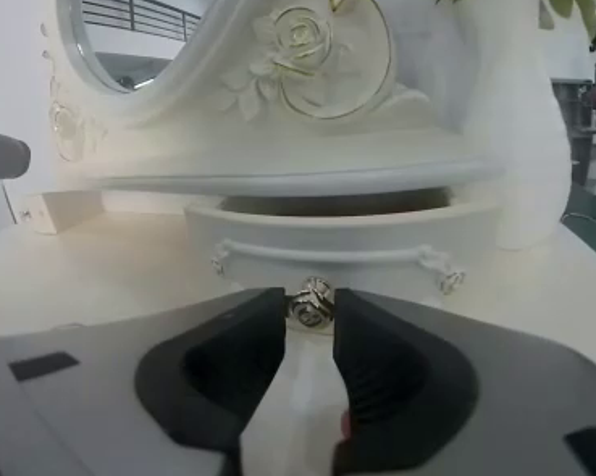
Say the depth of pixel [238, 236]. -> 13.3 cm.
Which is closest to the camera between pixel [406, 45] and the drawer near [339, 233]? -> The drawer near [339, 233].
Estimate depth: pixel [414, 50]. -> 17.5 cm.
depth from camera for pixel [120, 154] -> 34.1 cm.
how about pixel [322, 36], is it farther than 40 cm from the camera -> Nope.
